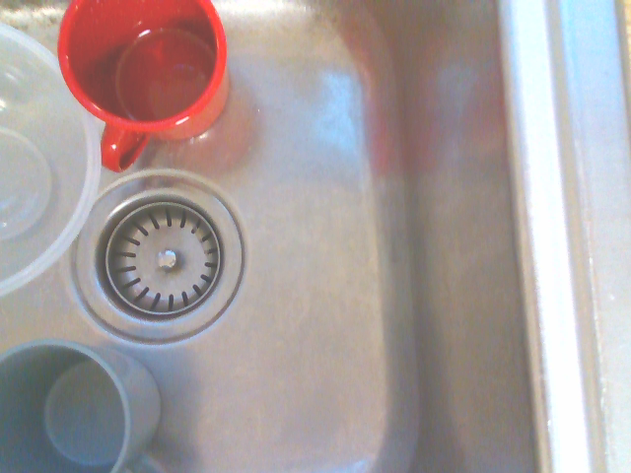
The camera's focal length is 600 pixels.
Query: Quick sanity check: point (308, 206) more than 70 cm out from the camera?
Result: No.
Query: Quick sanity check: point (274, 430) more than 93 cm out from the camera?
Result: No.
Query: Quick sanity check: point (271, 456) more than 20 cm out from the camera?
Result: Yes.
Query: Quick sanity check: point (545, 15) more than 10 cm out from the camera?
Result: Yes.
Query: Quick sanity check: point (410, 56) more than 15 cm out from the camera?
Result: Yes.
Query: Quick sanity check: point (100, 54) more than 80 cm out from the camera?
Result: No.
